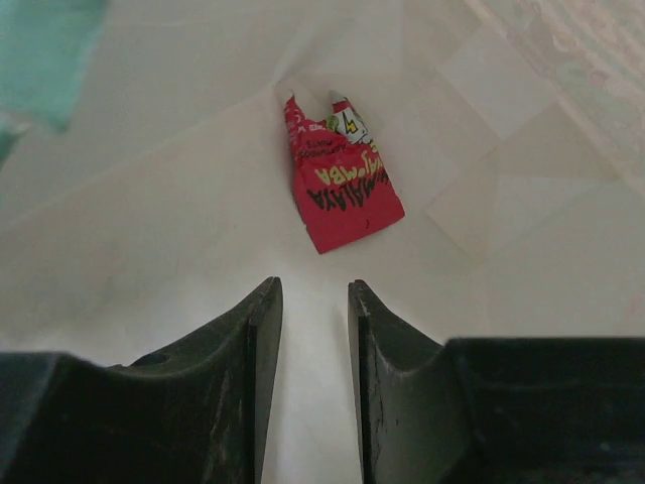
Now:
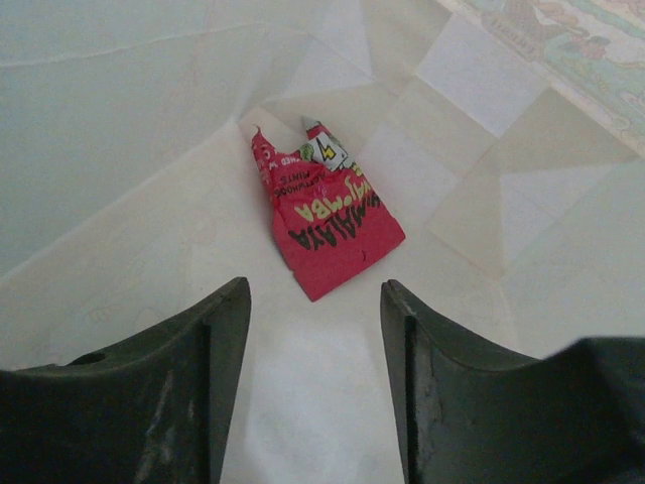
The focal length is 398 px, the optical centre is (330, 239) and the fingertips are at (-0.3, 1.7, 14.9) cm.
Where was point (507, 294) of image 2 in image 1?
[485, 280]
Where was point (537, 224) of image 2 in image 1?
[523, 223]
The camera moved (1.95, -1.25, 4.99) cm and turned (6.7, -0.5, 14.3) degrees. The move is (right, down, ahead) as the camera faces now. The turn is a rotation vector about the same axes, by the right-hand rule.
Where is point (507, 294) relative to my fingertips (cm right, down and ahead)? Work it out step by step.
In image 1: (485, 280)
Lens distortion: small
Without the rotation = (485, 280) rotated by (-6.7, 0.5, -14.3) degrees = (502, 286)
Disparity in y = 286 - 294 = -8 px, too small to triangulate
Estimated depth ≈ 28.4 cm
Right of the camera ≈ 12.8 cm
Down from the camera ≈ 4.0 cm
From the fingertips = (right, down, depth) - fingertips = (12.8, 4.0, 28.4) - (-0.3, 1.7, 14.9) = (13.1, 2.3, 13.5) cm
If I closed now, would that point be between the fingertips? no
